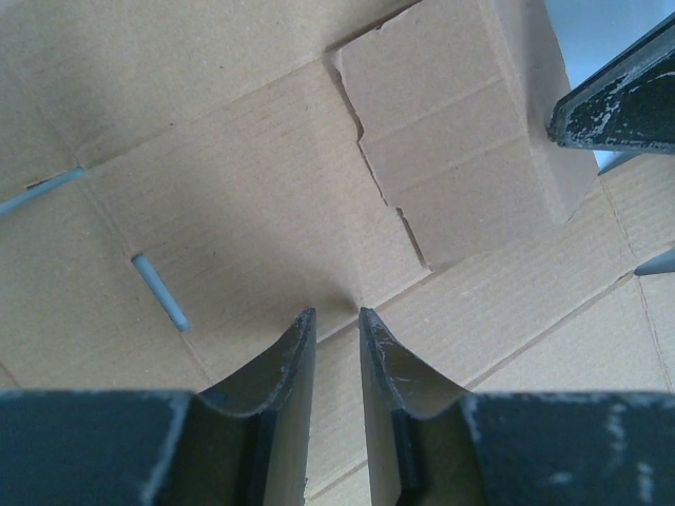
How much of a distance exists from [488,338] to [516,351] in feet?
0.052

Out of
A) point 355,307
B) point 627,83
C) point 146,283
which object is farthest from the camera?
point 355,307

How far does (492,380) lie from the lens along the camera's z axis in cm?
18.1

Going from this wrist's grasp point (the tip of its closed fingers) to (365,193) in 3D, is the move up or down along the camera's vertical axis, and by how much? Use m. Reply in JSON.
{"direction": "up", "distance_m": 0.042}

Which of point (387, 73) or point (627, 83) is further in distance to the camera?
point (387, 73)

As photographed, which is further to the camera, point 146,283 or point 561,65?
point 561,65

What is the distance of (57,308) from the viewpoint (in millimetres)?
134

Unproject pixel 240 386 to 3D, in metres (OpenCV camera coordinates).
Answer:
(-0.020, 0.026, 0.081)

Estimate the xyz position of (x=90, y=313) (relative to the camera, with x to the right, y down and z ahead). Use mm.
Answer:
(-84, 19, 137)

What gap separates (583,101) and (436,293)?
0.277 feet

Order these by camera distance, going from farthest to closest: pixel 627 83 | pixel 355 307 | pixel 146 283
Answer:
1. pixel 355 307
2. pixel 146 283
3. pixel 627 83

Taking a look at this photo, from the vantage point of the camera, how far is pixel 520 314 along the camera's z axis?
18.1 centimetres

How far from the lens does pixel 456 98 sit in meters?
0.146

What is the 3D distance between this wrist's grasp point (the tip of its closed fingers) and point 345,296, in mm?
11

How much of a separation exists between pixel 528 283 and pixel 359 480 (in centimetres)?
11.1

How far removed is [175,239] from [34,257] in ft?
0.142

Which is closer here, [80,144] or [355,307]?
[80,144]

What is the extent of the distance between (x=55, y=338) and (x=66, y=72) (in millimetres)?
86

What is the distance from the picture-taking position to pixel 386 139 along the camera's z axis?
153 mm

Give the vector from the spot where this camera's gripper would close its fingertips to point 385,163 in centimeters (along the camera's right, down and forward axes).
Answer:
(1.9, -5.3, 0.7)

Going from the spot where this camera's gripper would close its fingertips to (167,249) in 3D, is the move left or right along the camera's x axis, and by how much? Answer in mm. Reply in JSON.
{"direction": "left", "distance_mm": 58}

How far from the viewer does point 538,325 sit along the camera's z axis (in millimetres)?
184

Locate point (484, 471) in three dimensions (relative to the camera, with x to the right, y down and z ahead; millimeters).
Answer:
(12, 18, 34)

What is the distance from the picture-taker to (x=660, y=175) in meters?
0.192

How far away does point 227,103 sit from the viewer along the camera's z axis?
14.0 centimetres

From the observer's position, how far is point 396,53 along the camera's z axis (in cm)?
14.4

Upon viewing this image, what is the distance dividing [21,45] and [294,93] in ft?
0.272
